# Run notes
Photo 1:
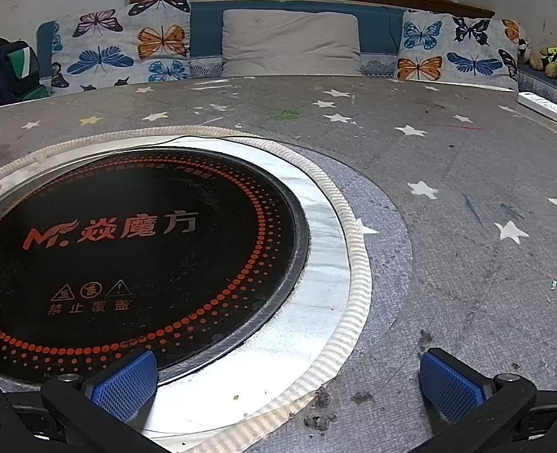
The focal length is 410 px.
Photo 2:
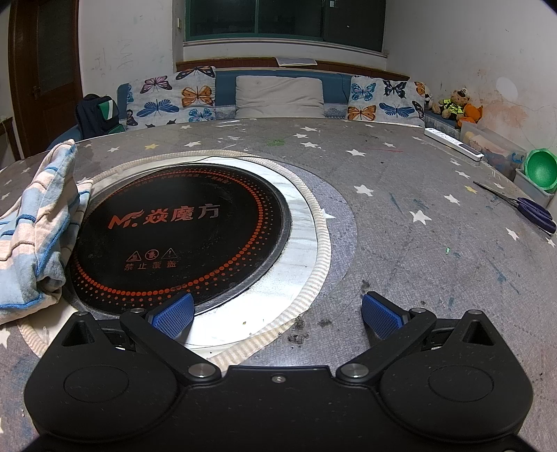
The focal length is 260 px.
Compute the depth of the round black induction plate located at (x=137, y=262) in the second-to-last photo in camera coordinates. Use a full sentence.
From where the picture was taken, the round black induction plate located at (x=137, y=262) in the second-to-last photo is about 0.211 m away.
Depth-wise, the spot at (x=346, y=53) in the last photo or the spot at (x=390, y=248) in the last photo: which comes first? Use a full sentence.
Weighing the spot at (x=346, y=53) in the last photo against the spot at (x=390, y=248) in the last photo for camera distance, the nearer is the spot at (x=390, y=248) in the last photo.
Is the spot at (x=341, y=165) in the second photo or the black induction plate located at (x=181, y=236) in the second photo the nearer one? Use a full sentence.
Between the black induction plate located at (x=181, y=236) in the second photo and the spot at (x=341, y=165) in the second photo, the nearer to the camera turns out to be the black induction plate located at (x=181, y=236) in the second photo.
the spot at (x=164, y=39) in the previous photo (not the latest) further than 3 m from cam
No
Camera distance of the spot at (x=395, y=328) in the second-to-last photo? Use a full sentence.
From the lens, the spot at (x=395, y=328) in the second-to-last photo is about 0.171 m away.
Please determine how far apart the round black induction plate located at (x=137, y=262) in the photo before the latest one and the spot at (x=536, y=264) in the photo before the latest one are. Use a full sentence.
The spot at (x=536, y=264) in the photo before the latest one lies at a distance from the round black induction plate located at (x=137, y=262) in the photo before the latest one of about 0.231 m.
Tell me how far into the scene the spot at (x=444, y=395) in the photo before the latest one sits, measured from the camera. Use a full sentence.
The range from the camera to the spot at (x=444, y=395) in the photo before the latest one is 0.108 m.
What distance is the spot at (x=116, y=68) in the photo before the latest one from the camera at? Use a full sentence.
The depth of the spot at (x=116, y=68) in the photo before the latest one is 1.462 m.
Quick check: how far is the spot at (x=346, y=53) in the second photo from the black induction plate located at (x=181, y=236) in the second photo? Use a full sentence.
A straight line from the spot at (x=346, y=53) in the second photo to the black induction plate located at (x=181, y=236) in the second photo would be 2.768 m long.
